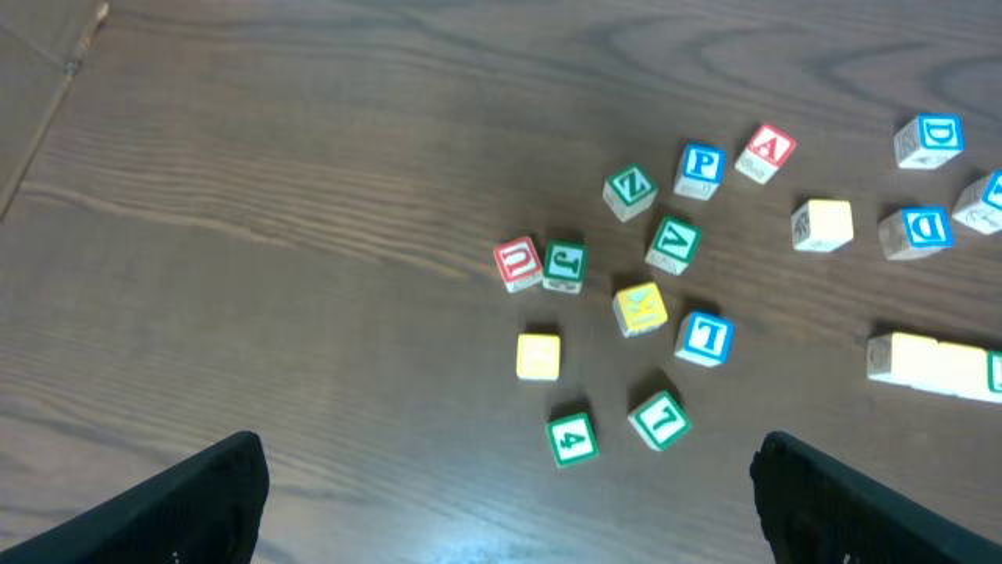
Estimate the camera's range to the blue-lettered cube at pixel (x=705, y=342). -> 36.2 cm
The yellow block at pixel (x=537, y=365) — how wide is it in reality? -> 3.1 cm
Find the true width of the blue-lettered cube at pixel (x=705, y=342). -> 3.6 cm
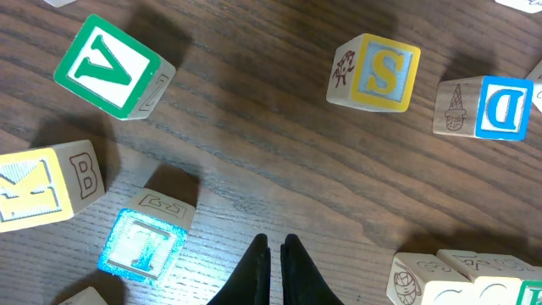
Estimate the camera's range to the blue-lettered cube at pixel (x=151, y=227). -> 11.7 cm
